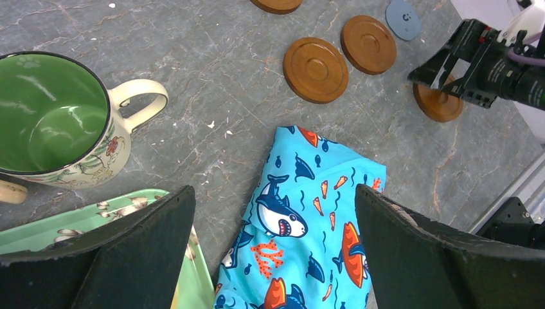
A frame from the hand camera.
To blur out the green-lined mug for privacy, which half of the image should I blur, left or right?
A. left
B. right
A.
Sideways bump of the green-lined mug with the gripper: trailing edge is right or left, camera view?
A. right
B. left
A.
